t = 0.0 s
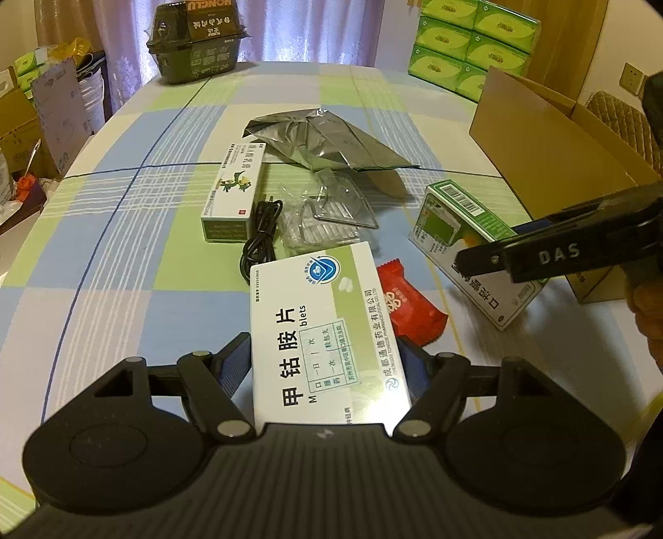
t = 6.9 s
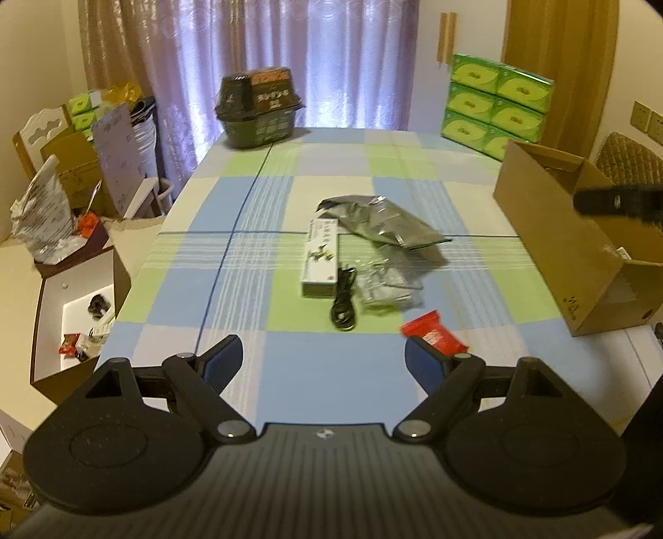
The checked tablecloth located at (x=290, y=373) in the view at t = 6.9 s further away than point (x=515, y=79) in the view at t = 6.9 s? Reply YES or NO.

NO

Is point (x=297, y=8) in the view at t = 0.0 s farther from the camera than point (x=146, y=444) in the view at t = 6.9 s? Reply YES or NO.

YES

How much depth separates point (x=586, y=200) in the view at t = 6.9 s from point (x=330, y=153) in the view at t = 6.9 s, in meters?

roughly 0.488 metres

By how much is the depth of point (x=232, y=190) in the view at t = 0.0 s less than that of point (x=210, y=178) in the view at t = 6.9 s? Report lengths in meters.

0.313 metres

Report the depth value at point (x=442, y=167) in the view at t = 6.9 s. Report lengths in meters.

roughly 0.619 metres

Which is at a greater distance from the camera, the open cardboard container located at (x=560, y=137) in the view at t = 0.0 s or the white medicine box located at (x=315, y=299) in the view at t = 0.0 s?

the open cardboard container

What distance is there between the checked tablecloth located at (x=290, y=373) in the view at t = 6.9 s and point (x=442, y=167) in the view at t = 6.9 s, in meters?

roughly 0.547 metres

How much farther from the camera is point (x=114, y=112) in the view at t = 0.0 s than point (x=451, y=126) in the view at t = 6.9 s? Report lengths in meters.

0.490 metres

